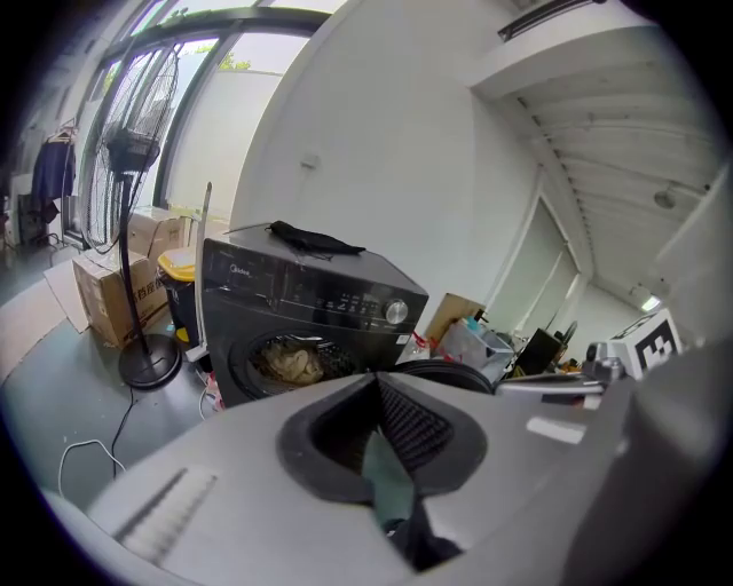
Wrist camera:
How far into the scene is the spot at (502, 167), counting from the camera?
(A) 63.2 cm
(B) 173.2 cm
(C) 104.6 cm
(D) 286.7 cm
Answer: C
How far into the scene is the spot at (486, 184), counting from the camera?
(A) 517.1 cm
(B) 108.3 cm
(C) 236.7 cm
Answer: B
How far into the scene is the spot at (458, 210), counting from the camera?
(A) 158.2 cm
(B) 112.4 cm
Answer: B
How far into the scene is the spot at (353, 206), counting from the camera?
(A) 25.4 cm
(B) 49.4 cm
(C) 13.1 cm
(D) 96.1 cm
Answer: D
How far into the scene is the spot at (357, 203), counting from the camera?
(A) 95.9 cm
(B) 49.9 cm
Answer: A
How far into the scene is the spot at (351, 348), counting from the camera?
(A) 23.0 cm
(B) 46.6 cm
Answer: B
